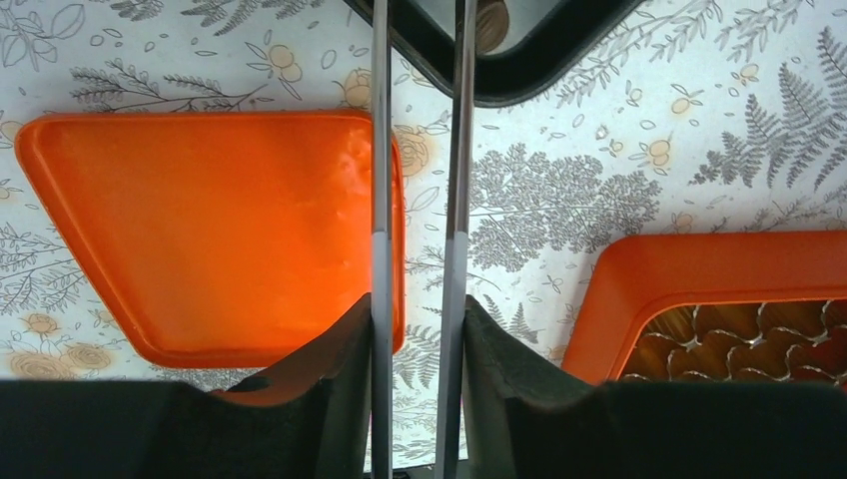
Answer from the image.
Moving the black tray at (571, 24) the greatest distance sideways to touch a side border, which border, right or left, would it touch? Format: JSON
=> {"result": "left"}
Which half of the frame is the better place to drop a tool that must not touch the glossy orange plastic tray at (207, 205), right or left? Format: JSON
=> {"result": "right"}
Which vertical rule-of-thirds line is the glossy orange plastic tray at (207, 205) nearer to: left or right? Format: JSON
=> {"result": "left"}
